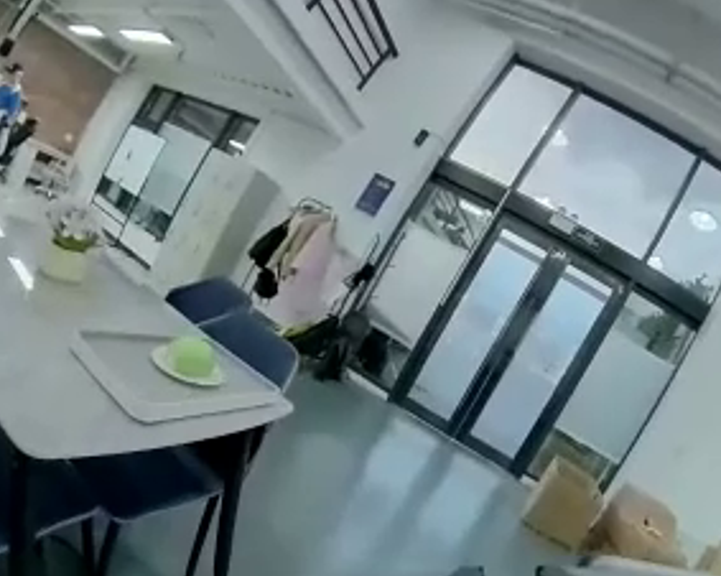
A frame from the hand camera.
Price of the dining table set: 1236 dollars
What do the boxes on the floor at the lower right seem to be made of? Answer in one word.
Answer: Cardboard
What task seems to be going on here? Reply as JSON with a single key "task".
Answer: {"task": "handling a green item on a plate on a table"}
Need depth of the spot at pixel column 645, row 442 from the camera. Round it.
Answer: Approximately 9 feet.
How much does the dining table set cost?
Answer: 1236 dollars
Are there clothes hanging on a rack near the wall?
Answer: Yes, there are.
